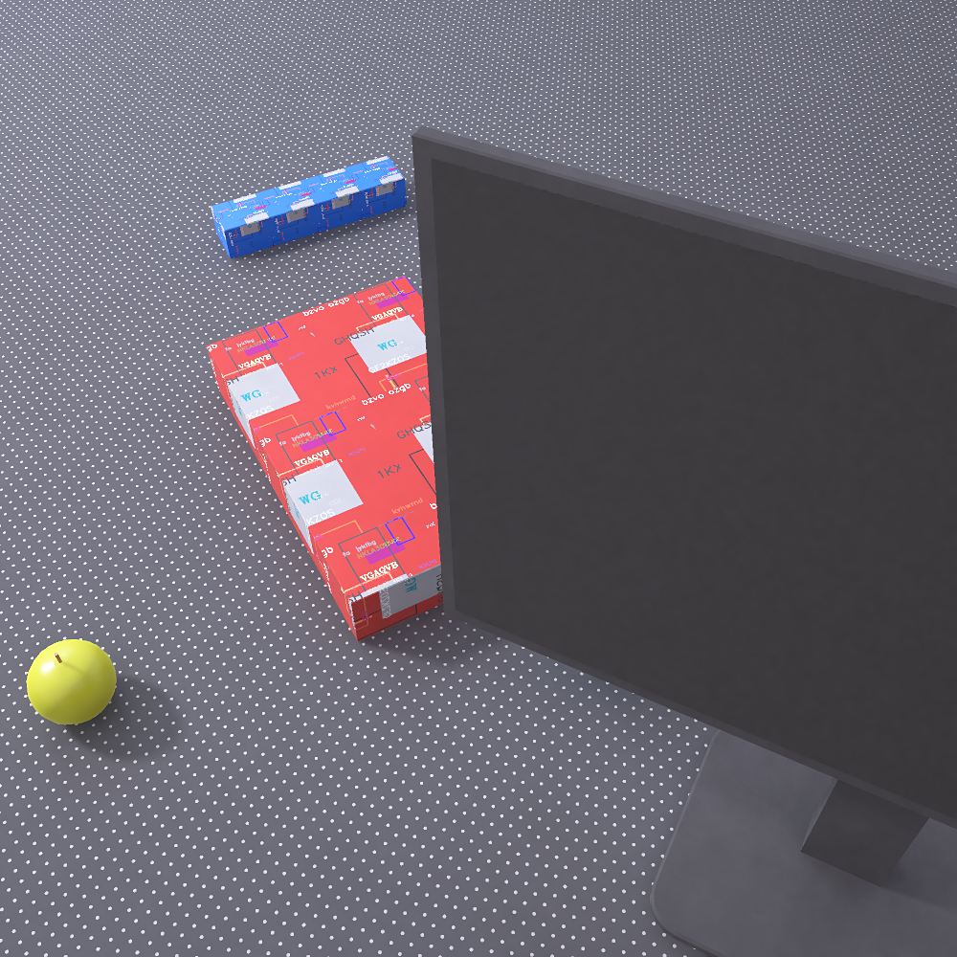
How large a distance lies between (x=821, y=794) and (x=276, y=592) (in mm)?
450

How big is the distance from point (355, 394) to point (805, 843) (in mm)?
518

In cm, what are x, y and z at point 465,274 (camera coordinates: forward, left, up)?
(51.3, 0.6, 9.3)

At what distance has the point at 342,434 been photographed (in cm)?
96.8

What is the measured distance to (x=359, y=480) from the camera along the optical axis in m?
0.93

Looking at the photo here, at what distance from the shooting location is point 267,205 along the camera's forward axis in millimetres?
1207

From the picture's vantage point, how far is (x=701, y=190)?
127.5cm

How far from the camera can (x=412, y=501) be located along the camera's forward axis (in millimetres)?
919

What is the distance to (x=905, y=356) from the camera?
0.43 m

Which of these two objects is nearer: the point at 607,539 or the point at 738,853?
the point at 607,539

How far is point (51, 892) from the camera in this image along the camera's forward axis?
77.3 cm

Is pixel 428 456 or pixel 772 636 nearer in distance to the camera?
pixel 772 636

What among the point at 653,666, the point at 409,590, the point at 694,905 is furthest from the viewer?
the point at 409,590

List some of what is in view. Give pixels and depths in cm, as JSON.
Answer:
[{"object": "box", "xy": [347, 444], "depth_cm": 96.1}]

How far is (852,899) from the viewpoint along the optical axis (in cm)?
75.2

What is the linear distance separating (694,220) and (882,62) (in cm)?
118.2

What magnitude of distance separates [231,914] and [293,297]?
63.2cm

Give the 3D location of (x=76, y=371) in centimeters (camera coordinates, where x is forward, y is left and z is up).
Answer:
(110.1, 39.4, 10.4)
